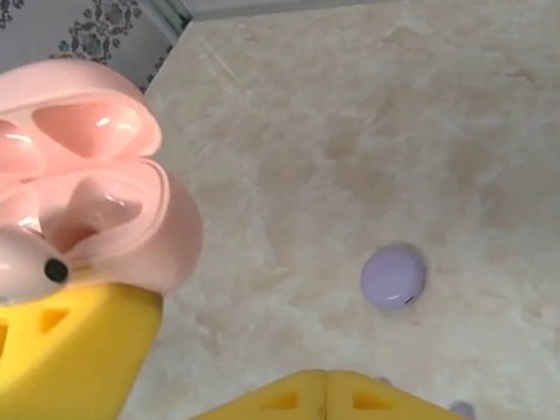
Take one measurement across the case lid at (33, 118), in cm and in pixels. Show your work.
True span ≈ 2.2 cm
Endpoints: (23, 67), (46, 175)
Span in the image = √((46 − 23)² + (175 − 67)²) = 110 px
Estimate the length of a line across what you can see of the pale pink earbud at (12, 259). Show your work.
True span ≈ 1.2 cm
Endpoints: (7, 228), (20, 303)
Span in the image = √((20 − 7)² + (303 − 228)²) = 76 px
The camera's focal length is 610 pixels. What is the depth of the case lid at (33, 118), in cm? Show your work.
Distance = focal length × true span ÷ span in the image = 610 × 2.2 ÷ 110 = 12.2 cm
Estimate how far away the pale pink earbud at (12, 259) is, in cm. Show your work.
Distance = focal length × true span ÷ span in the image = 610 × 1.2 ÷ 76 = 9.6 cm
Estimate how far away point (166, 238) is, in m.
0.110
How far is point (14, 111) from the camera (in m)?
0.108
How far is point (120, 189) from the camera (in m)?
0.113
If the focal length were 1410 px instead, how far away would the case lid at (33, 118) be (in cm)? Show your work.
Distance = focal length × true span ÷ span in the image = 1410 × 2.2 ÷ 110 = 28.2 cm
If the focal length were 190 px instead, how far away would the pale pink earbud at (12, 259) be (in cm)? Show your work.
Distance = focal length × true span ÷ span in the image = 190 × 1.2 ÷ 76 = 3.0 cm
